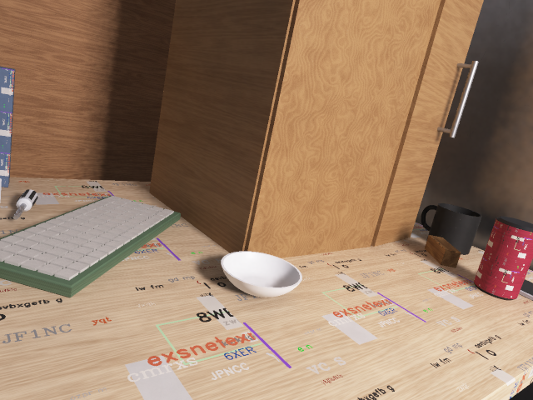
- Straight-line distance, the block at (x=442, y=251) to the screwdriver at (x=25, y=202)? In cm, please.
= 69.9
- Give the depth of the block at (x=442, y=251) relative to the camera. In cm, please.
= 75.9
- Not the pixel distance, the real one: how far is the bowl at (x=261, y=273) from the can at (x=505, y=258)? In cm, please.
= 39.0
- So how much further back is the spot at pixel (x=370, y=209) than the screwdriver at (x=25, y=202), then? In cm, please.
= 14.4
- The can at (x=505, y=258) nearer to the lens than the spot at pixel (x=482, y=241)?
= Yes
- does the camera sit more than 80 centimetres from the bowl at (x=261, y=273)
= No
- How far is the spot at pixel (x=204, y=99) from where the picture was taken? In cm, please.
= 66.0
- Who's farther from the camera here, the spot at pixel (x=402, y=127) or the spot at pixel (x=317, y=290)?
= spot at pixel (x=402, y=127)
